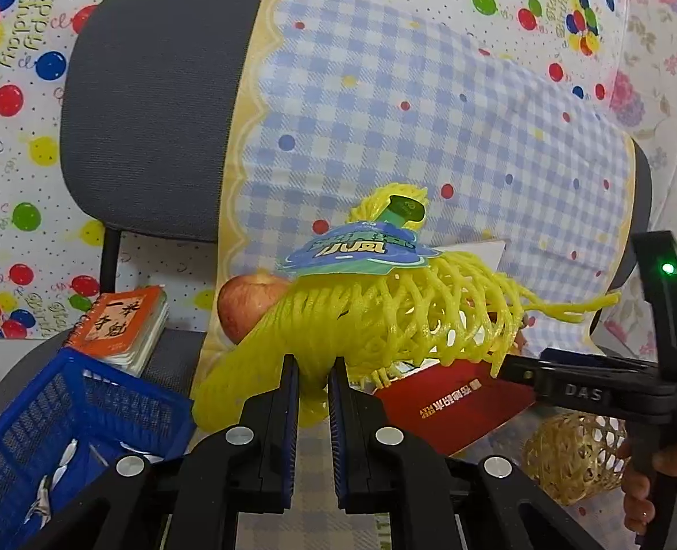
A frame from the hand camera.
how far away is the blue plastic basket located at (39, 463) from the camera in this shot
(Unit: cm) Use a full sentence.
The estimated depth of the blue plastic basket located at (39, 463) from the camera is 13.4 cm.
Which one is deeper in the image, the point at (436, 230) or the point at (147, 111)? Use a full sentence.
In terms of distance to the camera, between the point at (147, 111) and the point at (436, 230) the larger belongs to the point at (436, 230).
Estimate the distance from the camera to the small orange book located at (125, 325). (Unit: cm) Use a full sentence.
The camera sees the small orange book located at (125, 325) at a depth of 25.8 cm.
Tell me how far into the scene the point at (328, 54) sits, measured from the camera. (Unit: cm) Use a full sentence.
In this image, the depth of the point at (328, 54) is roughly 28.1 cm.
